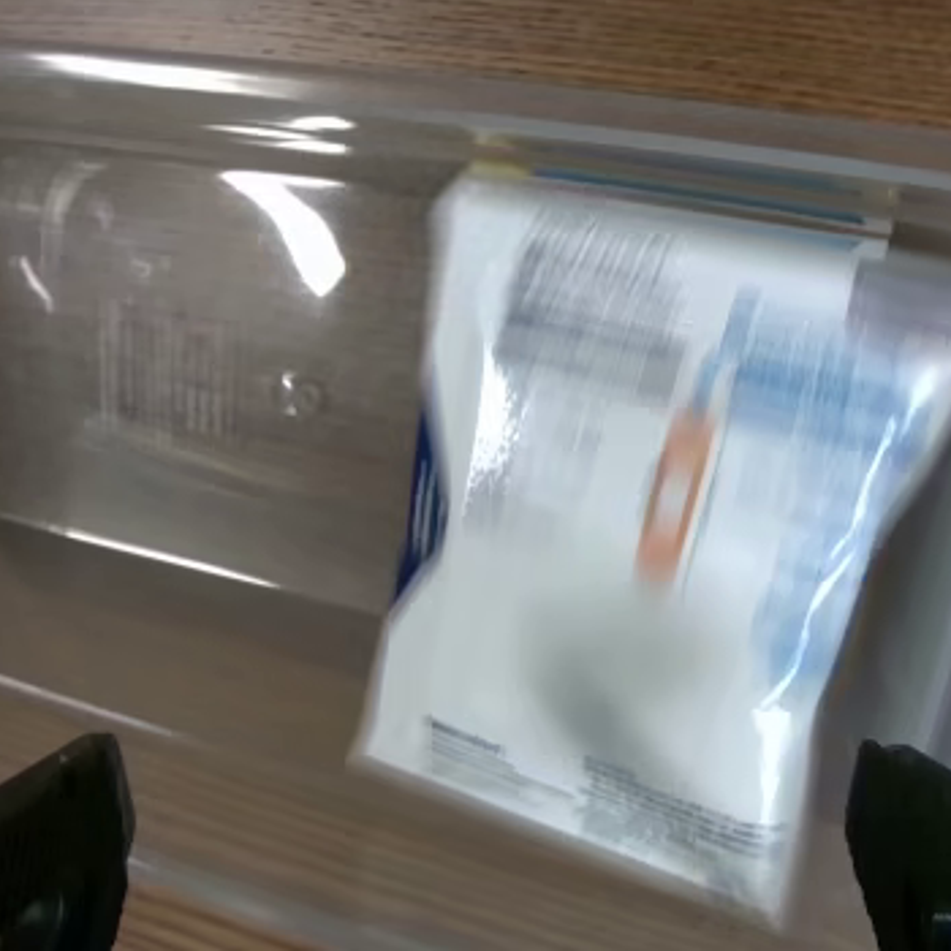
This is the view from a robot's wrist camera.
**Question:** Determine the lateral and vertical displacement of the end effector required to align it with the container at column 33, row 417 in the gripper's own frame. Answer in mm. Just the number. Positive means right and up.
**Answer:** (-143, -26)

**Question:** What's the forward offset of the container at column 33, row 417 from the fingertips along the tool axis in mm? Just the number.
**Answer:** 169

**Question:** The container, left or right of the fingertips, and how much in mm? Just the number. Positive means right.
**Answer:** -143

